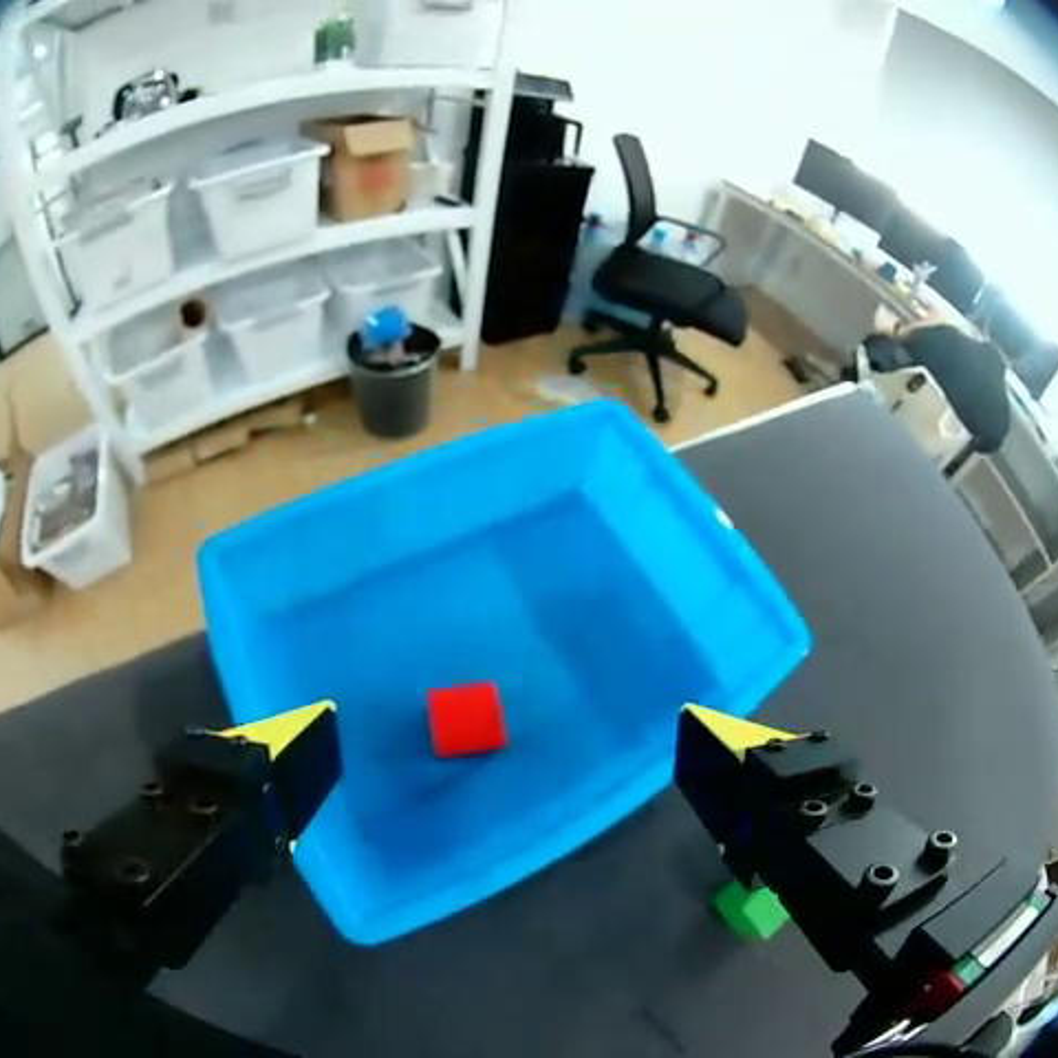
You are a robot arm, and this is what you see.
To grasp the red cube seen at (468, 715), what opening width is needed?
3.1 centimetres
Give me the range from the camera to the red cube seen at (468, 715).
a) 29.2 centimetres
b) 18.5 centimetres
b
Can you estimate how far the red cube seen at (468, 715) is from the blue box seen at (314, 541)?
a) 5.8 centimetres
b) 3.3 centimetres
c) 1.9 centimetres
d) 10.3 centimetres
d
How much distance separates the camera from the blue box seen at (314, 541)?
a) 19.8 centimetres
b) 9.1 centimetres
a
